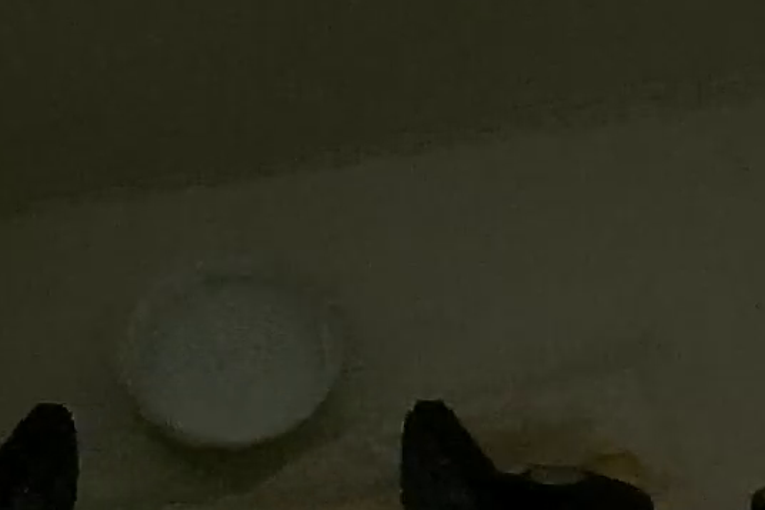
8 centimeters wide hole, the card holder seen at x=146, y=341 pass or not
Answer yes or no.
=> I can't see the card holder here.
I'm about to grab the white lid seen at x=227, y=357. How wide is it?
=> roughly 4.3 centimeters
